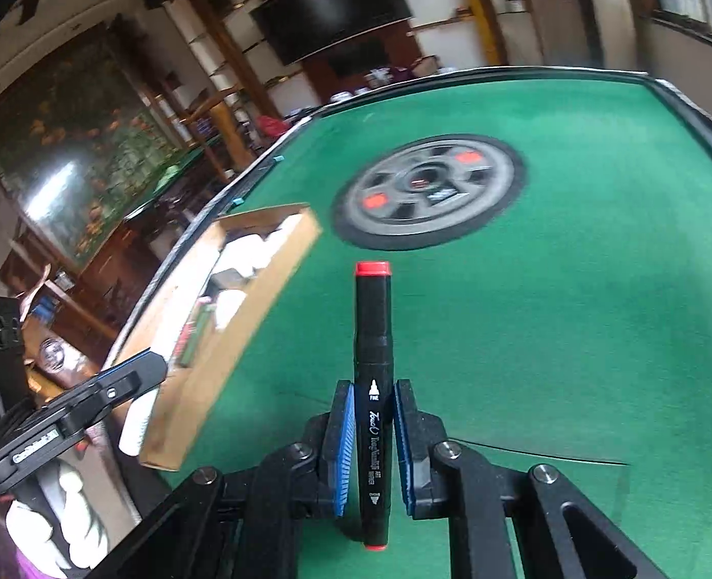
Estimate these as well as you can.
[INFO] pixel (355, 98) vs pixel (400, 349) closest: pixel (400, 349)
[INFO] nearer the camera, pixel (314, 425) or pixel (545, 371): pixel (314, 425)
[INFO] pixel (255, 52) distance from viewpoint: 2234 mm
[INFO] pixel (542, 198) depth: 240 mm
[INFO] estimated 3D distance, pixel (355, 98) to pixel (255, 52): 2509 mm
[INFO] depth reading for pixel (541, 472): 61 mm
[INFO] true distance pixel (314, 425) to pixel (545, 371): 138 mm
